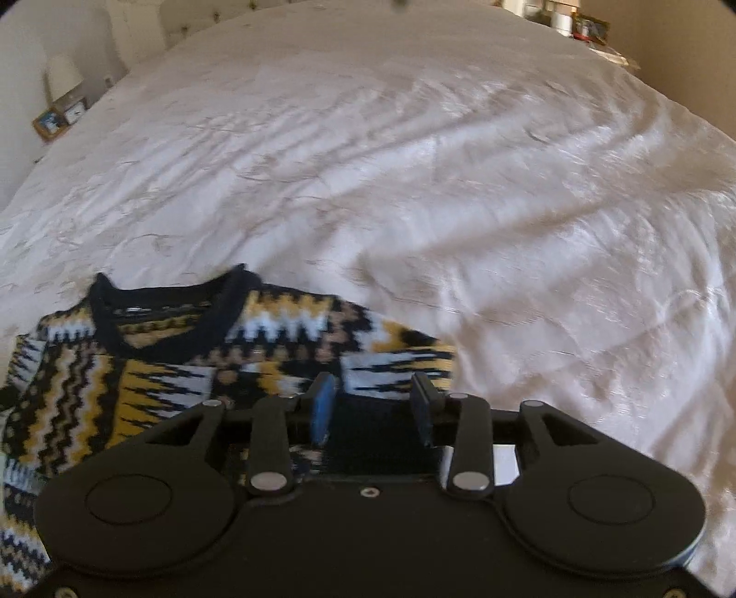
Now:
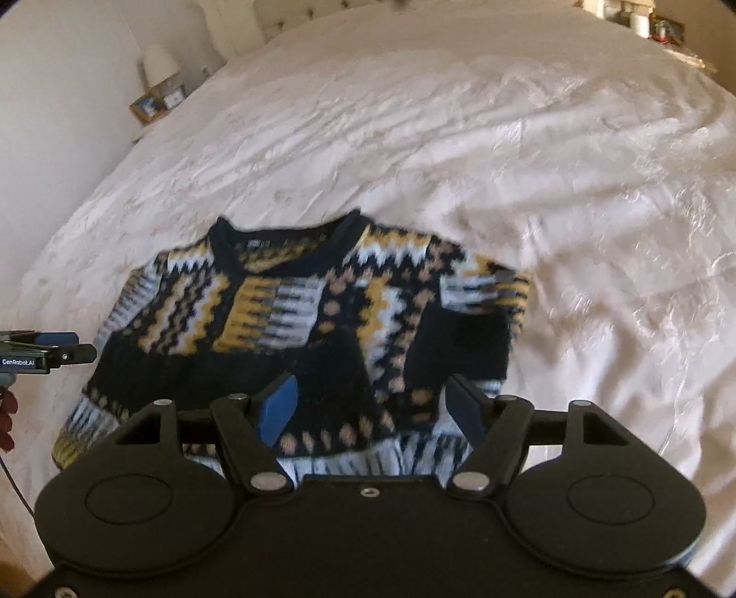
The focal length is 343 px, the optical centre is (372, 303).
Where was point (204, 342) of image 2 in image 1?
[97, 441]
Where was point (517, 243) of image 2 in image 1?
[434, 302]
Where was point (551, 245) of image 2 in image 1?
[476, 301]
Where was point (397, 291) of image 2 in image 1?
[293, 378]
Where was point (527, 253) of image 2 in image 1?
[447, 314]
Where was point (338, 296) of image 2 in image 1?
[230, 388]
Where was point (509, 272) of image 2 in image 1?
[427, 341]
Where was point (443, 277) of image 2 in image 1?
[346, 355]
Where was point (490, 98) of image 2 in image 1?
[398, 108]
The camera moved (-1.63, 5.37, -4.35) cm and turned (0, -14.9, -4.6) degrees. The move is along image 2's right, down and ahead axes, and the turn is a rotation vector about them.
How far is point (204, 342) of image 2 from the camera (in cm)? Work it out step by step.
Match in image 1: (97, 441)
Lens distortion: too large to triangulate
Depth by eye ≈ 27.0 cm
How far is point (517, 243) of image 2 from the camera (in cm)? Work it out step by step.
Match in image 1: (434, 302)
Lens distortion: too large to triangulate
Depth by eye ≈ 26.0 cm
